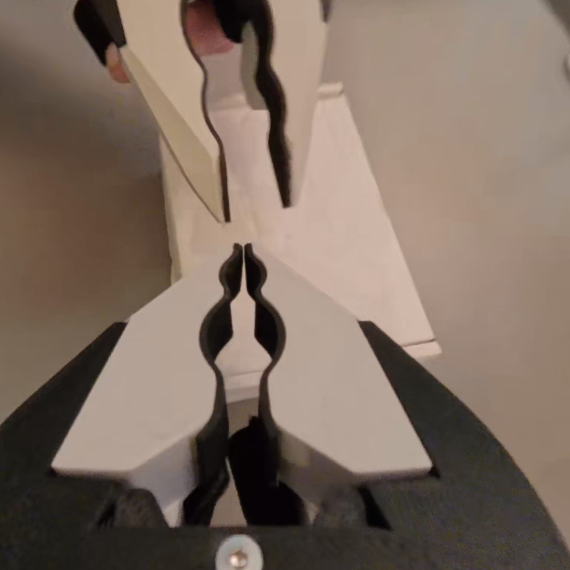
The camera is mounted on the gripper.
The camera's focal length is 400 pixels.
Weighing the spot at <235, 476> against the spot at <349, 356> for camera distance, the nearer is the spot at <349, 356>.
Measured from the camera, the spot at <267, 421> is 2.9in away.
The distance separating the spot at <297, 33> and the spot at <235, 476> is roughly 7.6in.
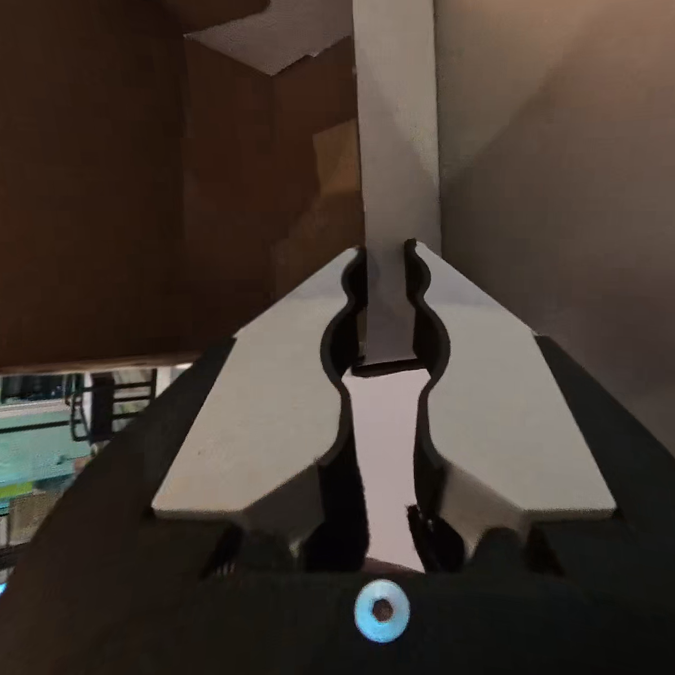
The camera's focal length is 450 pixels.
Weighing the spot at <623, 530> against the spot at <554, 25> for camera distance, the nearer is the spot at <623, 530>.
Measured from the camera, the spot at <480, 514> is 2.6in away.
The distance separating the spot at <229, 8> and the spot at <27, 124> is roughly 4.0in.
